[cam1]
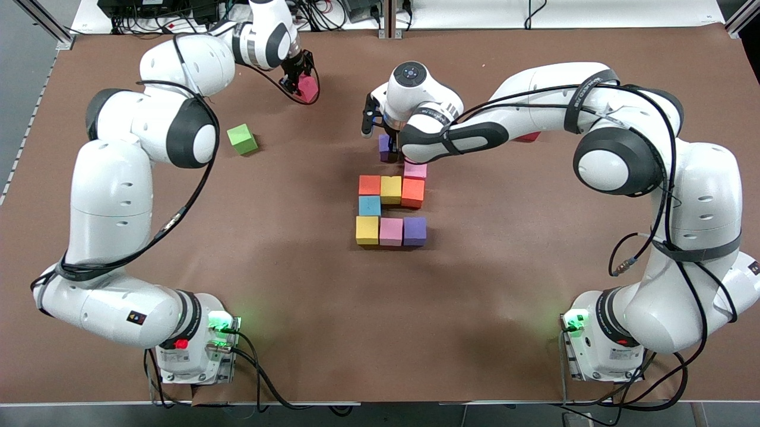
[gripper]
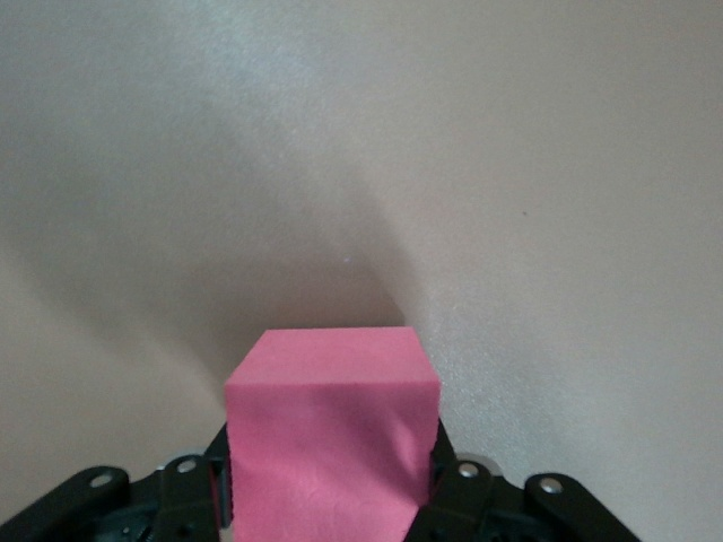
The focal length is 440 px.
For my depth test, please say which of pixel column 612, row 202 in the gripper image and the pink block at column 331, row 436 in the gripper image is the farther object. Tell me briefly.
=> It would be pixel column 612, row 202 in the gripper image.
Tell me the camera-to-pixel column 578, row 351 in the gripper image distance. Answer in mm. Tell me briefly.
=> Roughly 191 millimeters from the viewpoint.
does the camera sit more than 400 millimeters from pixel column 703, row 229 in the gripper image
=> nope
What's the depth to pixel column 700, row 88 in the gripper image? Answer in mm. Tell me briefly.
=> 176 millimeters.
